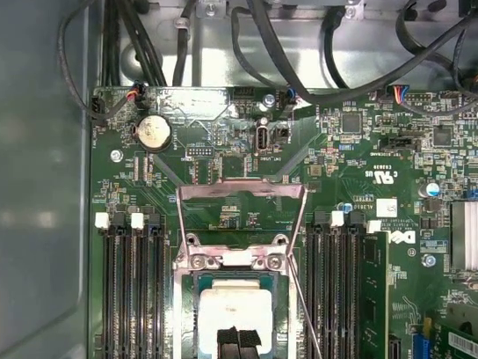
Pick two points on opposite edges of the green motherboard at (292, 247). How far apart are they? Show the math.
Real size ≈ 22.8 cm
Endpoints: (89, 244), (453, 251)
Apparent size = √((453 - 89)² + (251 - 244)²) = 364 px
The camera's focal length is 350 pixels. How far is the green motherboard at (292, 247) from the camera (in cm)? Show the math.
Depth = focal length · real size / apparent size = 350 · 22.8 / 364 = 21.9 cm
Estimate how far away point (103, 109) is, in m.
0.21
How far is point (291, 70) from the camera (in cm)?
17.8
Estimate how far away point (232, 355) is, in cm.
13.4
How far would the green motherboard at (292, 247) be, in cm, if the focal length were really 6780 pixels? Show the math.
Depth = focal length · real size / apparent size = 6780 · 22.8 / 364 = 424.7 cm
